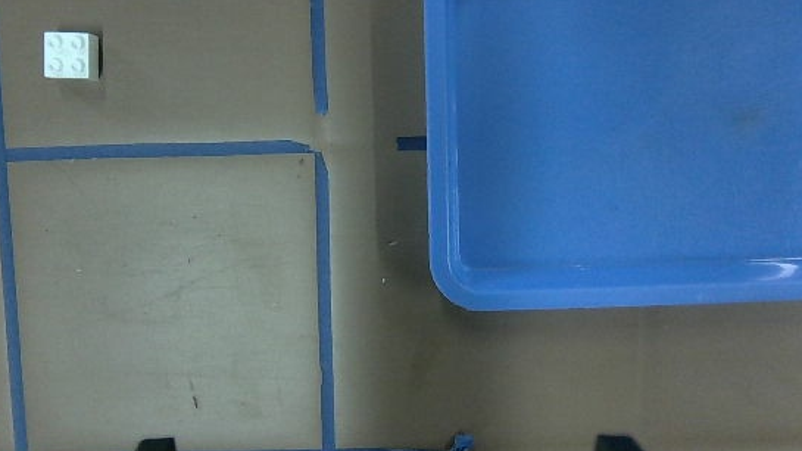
**Question:** Give the depth of the white block relative to the camera. (Unit: millimeters) Tell me briefly.
**Answer:** 485 mm.

**Question:** What's the actual width across the white block (millimeters)? Tell me briefly.
**Answer:** About 36 mm across.

**Question:** Looking at this photo, what's the depth of the tray (millimeters)? Tell me briefly.
**Answer:** About 493 mm from the camera.

